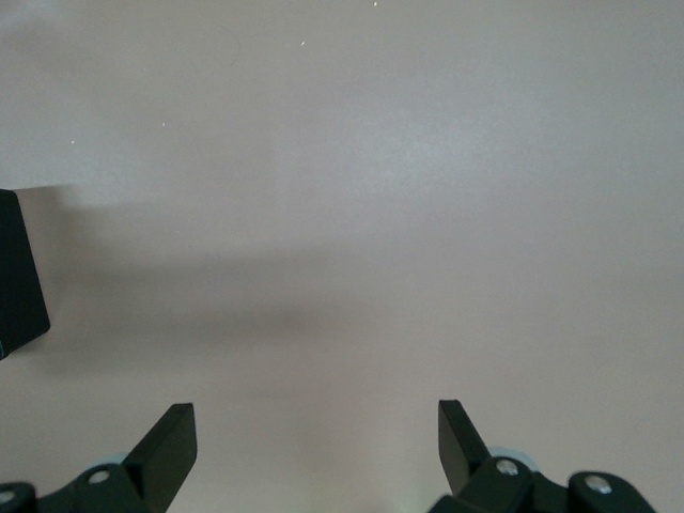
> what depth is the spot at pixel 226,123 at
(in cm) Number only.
59.4
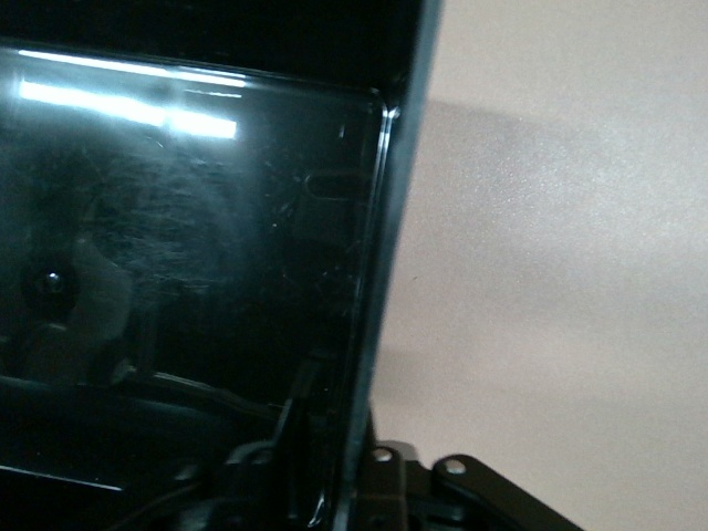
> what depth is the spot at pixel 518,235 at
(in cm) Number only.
18.8
